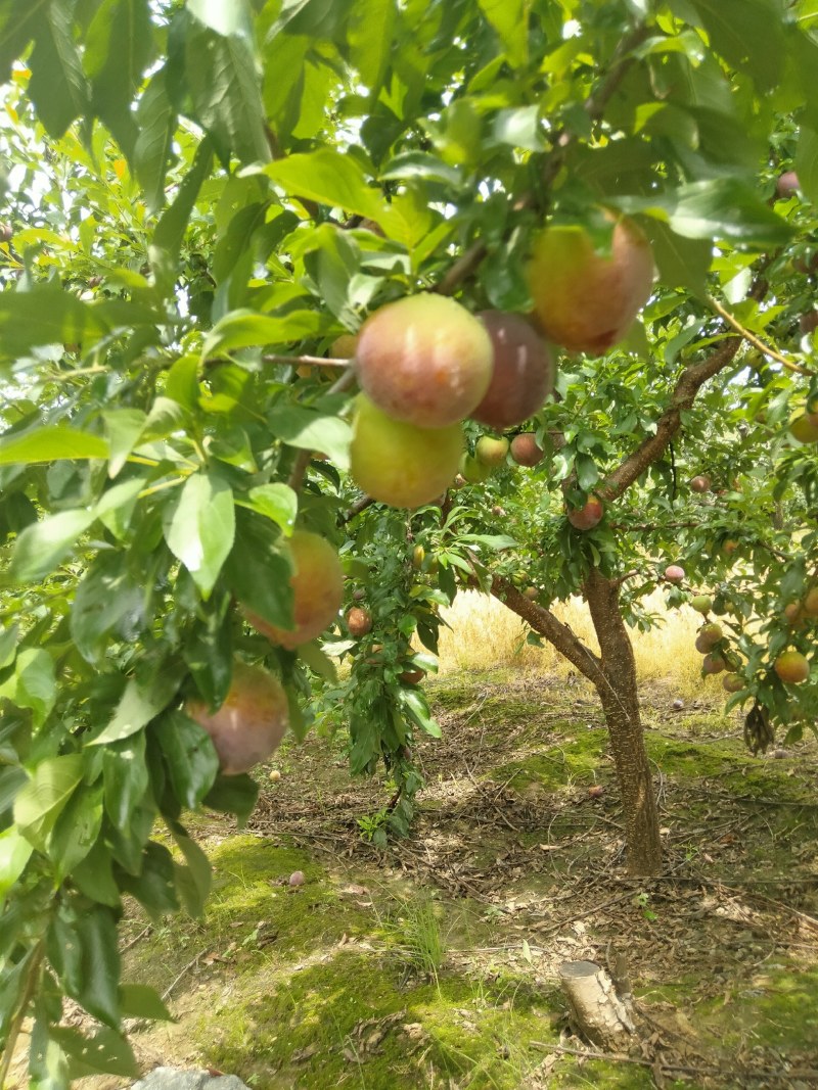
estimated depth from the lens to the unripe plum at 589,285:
0.40 m
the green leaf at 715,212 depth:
0.39 m
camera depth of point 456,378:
0.40 m
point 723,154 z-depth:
0.43 m
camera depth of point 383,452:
0.42 m
